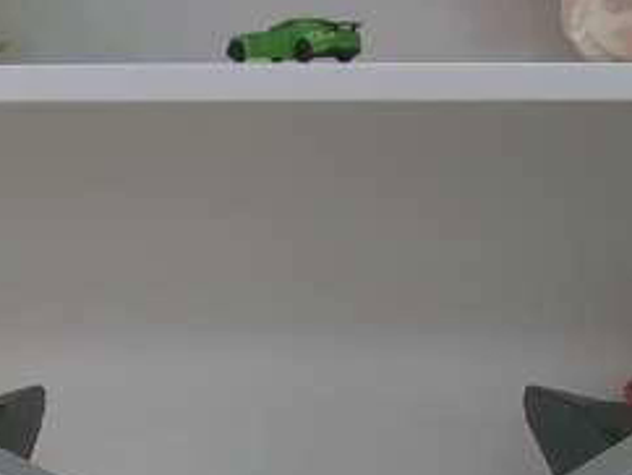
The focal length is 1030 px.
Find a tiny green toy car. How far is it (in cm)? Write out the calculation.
Location: (301, 37)
Edges: (231, 40), (359, 40)
Size in the image = 359 - 231 = 128 px
Actual size ≈ 7.5 cm
Distance from the camera = focal length × actual size / size in the image = 1030 × 7.5 / 128 = 60.4 cm
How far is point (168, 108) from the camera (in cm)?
74.3
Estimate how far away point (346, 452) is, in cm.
76.7
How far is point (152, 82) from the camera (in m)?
0.504
